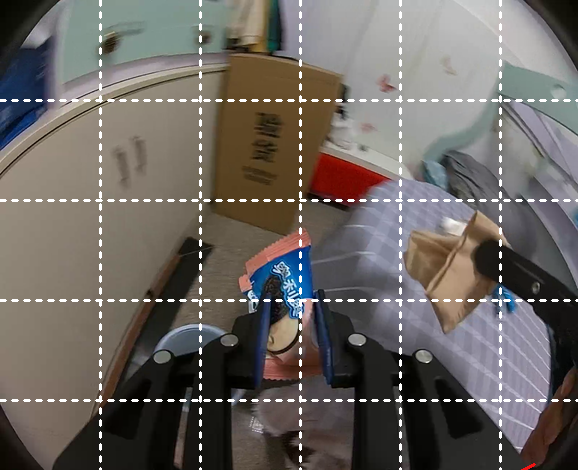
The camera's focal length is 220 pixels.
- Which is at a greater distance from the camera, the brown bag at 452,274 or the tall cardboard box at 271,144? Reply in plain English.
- The tall cardboard box is further away.
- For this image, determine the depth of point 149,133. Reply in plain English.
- Around 46.4 cm.
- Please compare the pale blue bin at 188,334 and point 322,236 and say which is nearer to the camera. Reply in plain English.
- It looks like the pale blue bin at 188,334 is nearer.
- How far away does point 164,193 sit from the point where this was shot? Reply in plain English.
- Around 67.0 cm.
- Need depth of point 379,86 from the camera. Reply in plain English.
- Looks like 109.8 cm.
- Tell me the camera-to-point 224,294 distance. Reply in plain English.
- About 88.1 cm.
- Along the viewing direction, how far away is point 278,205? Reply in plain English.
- Maybe 107.1 cm.
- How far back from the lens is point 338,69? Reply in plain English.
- 108.3 cm from the camera.
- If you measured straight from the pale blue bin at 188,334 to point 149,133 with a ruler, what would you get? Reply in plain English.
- My estimate is 56.9 cm.
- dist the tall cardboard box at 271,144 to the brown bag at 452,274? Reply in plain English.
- About 88.7 cm.
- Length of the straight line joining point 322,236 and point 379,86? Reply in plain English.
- Just about 106.5 cm.
